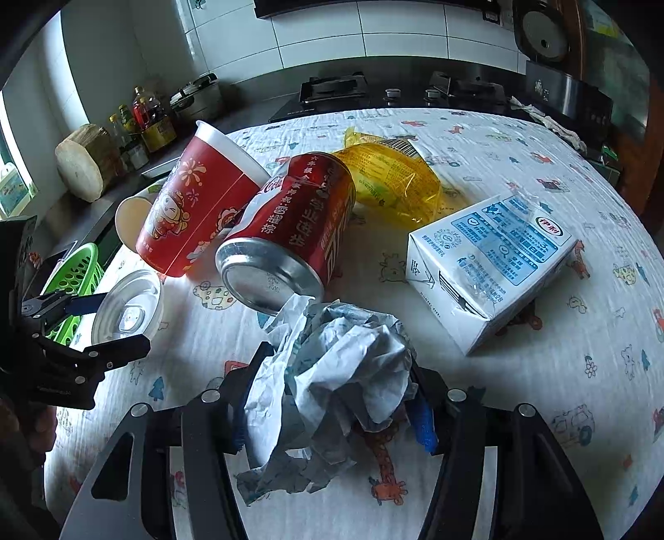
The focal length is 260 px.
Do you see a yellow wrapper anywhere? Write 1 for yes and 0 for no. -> 1
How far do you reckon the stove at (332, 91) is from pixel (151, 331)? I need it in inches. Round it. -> 30 inches
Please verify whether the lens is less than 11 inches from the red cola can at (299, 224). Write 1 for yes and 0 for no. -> 1
